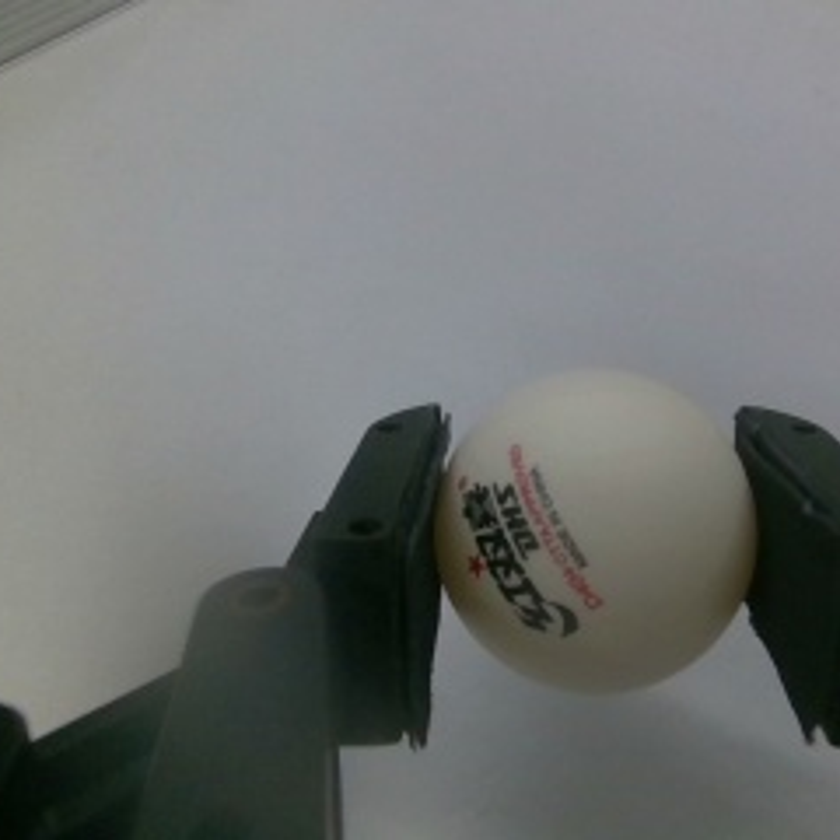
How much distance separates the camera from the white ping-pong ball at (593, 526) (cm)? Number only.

7.3

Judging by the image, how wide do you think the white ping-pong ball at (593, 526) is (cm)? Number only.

3.3

